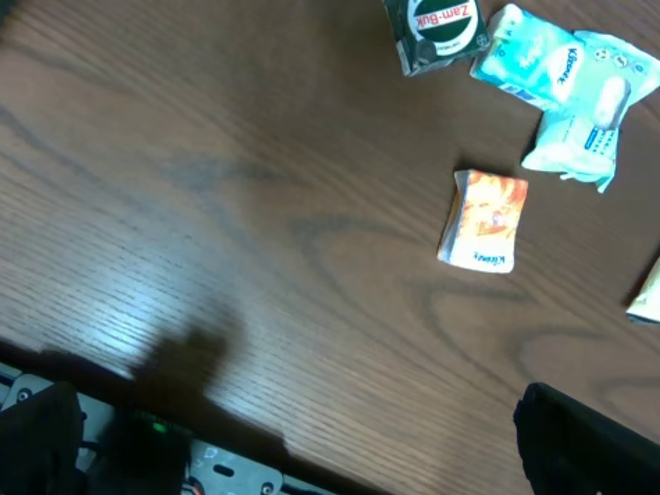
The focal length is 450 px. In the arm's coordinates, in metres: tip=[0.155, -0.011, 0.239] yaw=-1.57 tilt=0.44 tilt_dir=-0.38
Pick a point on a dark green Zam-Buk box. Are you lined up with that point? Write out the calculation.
Dark green Zam-Buk box: pixel (438, 27)
Going straight down, the gripper lands at: (236, 277)
Offset right in the image ≈ 0.144 m
Offset up in the image ≈ 0.186 m
Image right, in the arm's axes = (cos(yaw), sin(yaw)) = (cos(-1.57), sin(-1.57)) = (0.001, -1.000)
Image up, in the arm's axes = (-sin(yaw), cos(yaw)) = (1.000, 0.001)
Move = offset right · image right + offset up · image up = 0.144 · (0.001, -1.000) + 0.186 · (1.000, 0.001) = (0.186, -0.144) m
Goal = tip + move = (0.155, -0.011) + (0.186, -0.144) = (0.341, -0.155) m
Length of the move = √(0.186² + (-0.144)²) = 0.235 m
Lined up (within 0.02 m)? 0.235 ≥ 0.02, so no
